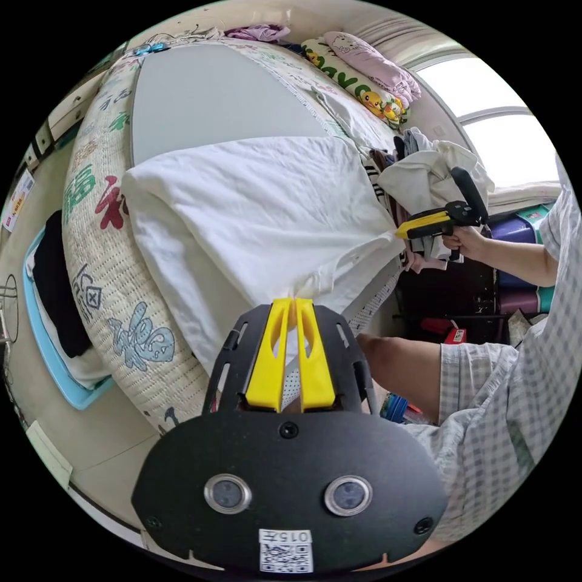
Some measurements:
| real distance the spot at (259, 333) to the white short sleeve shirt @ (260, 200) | 18.9 centimeters. |
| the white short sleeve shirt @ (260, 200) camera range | 20.4 centimeters. |
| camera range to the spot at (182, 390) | 15.7 centimeters. |
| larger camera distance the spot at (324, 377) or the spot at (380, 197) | The spot at (380, 197). |
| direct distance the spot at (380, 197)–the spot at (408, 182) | 9.8 centimeters. |
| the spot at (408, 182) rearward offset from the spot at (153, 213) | 16.9 centimeters. |
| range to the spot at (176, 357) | 16.2 centimeters. |
